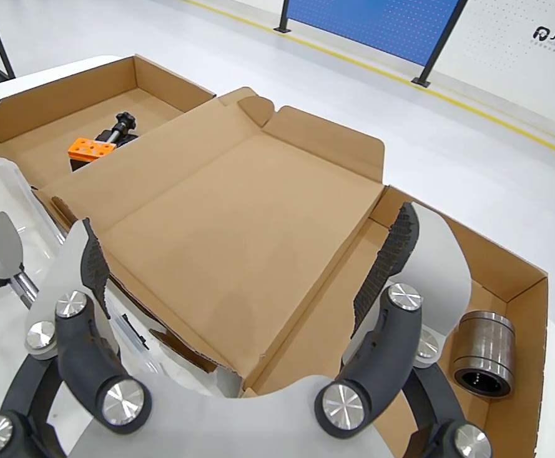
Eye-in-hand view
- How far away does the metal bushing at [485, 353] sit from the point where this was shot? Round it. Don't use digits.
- Twelve inches
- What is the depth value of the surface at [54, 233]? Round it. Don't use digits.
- Ten inches
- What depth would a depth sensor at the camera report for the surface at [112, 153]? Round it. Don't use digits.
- Fourteen inches
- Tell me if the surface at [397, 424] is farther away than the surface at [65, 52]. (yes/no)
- No
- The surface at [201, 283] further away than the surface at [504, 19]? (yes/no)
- No
